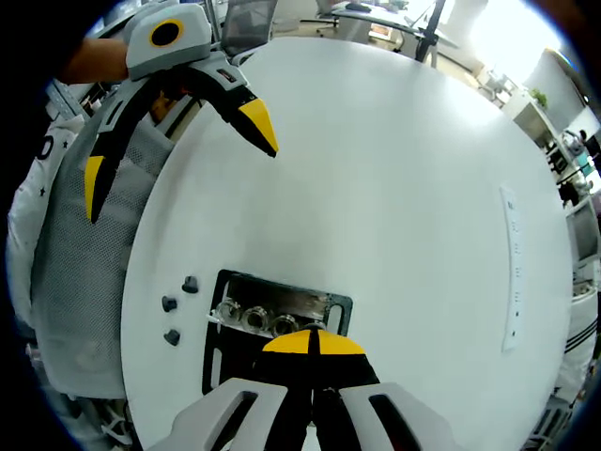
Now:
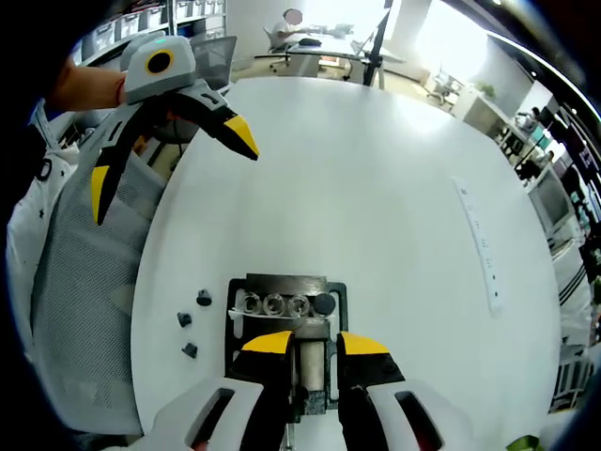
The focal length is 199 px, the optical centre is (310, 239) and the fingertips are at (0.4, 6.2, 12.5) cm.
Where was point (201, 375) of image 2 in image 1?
[181, 362]
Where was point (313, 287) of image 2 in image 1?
[307, 306]
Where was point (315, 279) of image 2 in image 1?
[311, 297]
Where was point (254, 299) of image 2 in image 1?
[235, 307]
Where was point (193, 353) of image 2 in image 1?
[175, 340]
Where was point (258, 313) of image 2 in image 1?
[236, 323]
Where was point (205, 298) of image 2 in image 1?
[190, 287]
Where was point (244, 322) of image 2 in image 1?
[221, 328]
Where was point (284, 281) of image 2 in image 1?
[273, 294]
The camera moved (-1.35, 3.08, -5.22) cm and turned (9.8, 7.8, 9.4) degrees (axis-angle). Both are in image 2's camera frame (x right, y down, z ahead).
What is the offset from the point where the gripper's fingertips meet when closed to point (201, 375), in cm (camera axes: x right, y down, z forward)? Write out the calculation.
In image 1: (181, 362)
Lens distortion: too large to triangulate
Depth ≈ 16.6 cm
Right of the camera ≈ -12.7 cm
Down from the camera ≈ 15.8 cm
Offset = (right, down, depth) - fingertips = (-12.7, 15.8, 16.6) - (0.4, 6.2, 12.5) = (-13.1, 9.6, 4.1) cm
Between the fingers? no
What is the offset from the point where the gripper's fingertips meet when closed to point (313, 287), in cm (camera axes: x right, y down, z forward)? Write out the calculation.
In image 1: (307, 306)
Lens distortion: small
With the camera's turn undone = (307, 306) rotated by (-9.8, -7.8, -9.4) degrees = (293, 349)
Parallax in y = 349 - 287 = 62 px
Pixels from centre = 349 - 239 = 110 px
Depth = (focal length × move down - pixels from centre × move ahead) / parallax = (199 × 3.08 - 110 × (-5.22)) / 62 = (612.92 - (-574.2)) / 62 = 1187.12 / 62 = 19.1 cm
Right of the camera ≈ 0.3 cm
Down from the camera ≈ 4.8 cm
Offset = (right, down, depth) - fingertips = (0.3, 4.8, 19.1) - (0.4, 6.2, 12.5) = (-0.1, -1.4, 6.6) cm
Between the fingers? no
